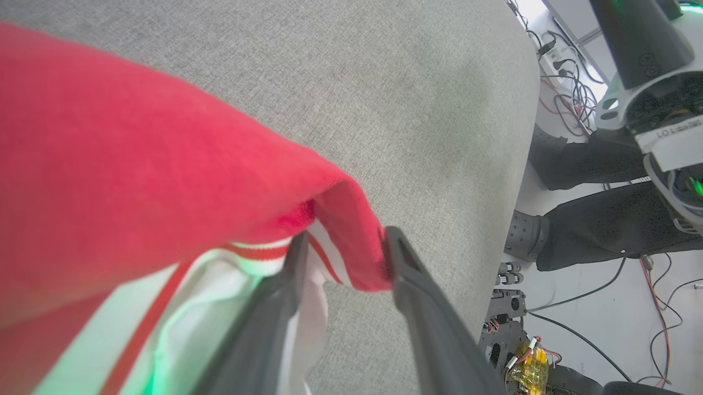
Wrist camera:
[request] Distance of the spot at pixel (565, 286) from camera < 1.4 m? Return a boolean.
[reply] true
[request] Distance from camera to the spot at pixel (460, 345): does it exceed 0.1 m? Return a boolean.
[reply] false
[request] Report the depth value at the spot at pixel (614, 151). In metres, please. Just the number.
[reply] 0.715
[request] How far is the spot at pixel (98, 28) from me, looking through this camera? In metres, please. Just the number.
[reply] 0.122
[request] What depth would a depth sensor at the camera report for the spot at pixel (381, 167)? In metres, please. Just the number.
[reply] 0.183
